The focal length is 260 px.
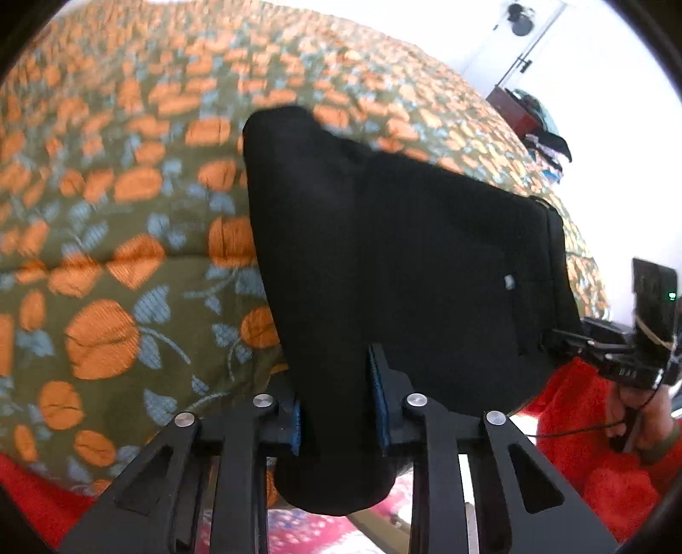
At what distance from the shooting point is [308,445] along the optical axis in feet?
0.268

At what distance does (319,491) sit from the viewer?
0.079m

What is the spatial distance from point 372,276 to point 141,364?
5.67 inches

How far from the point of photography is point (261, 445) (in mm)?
63

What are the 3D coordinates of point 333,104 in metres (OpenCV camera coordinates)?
(-0.006, -0.247, 0.306)

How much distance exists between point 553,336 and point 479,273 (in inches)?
4.01

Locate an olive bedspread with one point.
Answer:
[107, 213]

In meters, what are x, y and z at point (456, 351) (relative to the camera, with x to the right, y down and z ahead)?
(0.076, 0.045, 0.152)

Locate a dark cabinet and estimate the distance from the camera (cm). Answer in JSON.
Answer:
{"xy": [512, 111], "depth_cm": 131.3}

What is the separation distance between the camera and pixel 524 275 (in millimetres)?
186

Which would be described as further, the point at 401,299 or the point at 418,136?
the point at 418,136

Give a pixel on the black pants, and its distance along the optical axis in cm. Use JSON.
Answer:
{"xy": [384, 264], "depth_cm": 15.8}

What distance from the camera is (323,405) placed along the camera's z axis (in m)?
0.089

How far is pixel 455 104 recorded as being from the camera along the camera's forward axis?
0.523 meters

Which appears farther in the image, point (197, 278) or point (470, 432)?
point (197, 278)

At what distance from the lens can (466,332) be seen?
0.521 ft

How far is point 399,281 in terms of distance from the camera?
0.514ft

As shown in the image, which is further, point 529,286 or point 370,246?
point 529,286

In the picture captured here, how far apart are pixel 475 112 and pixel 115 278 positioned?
841 millimetres

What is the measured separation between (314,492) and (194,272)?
0.451 ft
